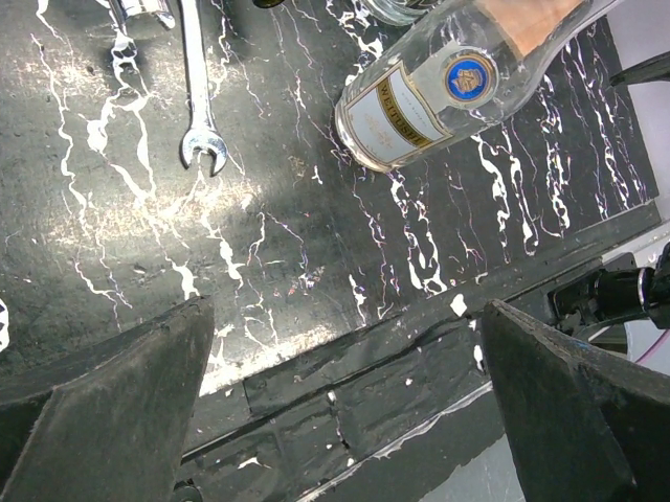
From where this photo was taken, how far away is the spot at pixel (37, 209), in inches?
about 10.8 inches

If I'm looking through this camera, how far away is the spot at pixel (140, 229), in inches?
about 11.9 inches

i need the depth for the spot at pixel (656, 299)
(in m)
about 0.465 meters

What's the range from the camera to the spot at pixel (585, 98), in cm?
about 61.5 centimeters

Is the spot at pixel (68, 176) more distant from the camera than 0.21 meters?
yes

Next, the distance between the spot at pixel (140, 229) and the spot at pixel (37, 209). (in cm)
about 5.8 centimeters

